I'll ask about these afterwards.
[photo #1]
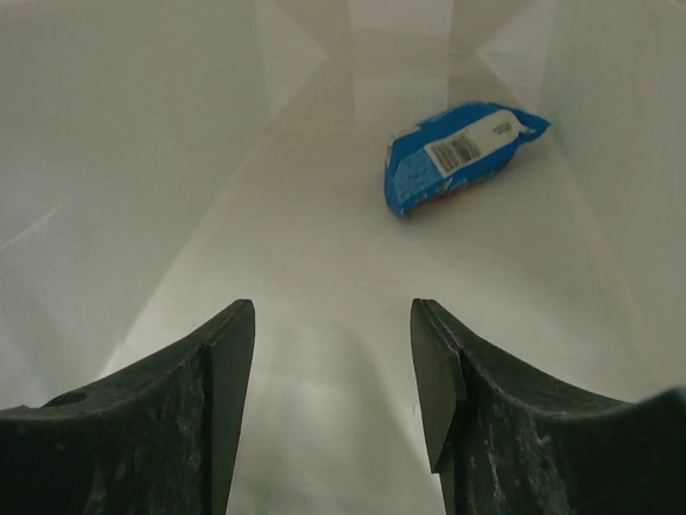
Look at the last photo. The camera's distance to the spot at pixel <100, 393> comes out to 7.9 cm.
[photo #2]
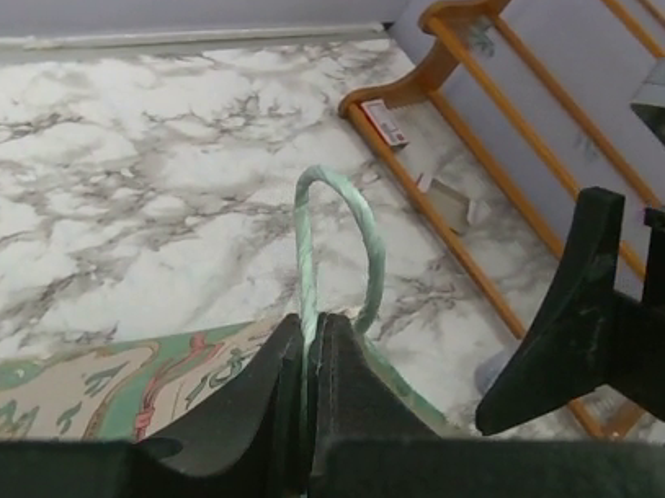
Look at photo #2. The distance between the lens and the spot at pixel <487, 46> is 75.5 cm.
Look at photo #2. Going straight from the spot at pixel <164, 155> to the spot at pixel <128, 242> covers 11.3 cm.
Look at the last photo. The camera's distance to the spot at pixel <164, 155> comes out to 62.6 cm.
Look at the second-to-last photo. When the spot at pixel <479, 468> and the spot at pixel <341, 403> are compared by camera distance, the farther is the spot at pixel <341, 403>.
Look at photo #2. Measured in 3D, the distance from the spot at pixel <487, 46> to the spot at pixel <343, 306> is 36.6 cm.
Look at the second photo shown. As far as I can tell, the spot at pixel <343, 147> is 76.4 cm from the camera.
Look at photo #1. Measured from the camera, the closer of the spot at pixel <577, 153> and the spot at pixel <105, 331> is the spot at pixel <105, 331>.
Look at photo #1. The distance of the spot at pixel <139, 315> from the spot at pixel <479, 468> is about 21.0 cm.
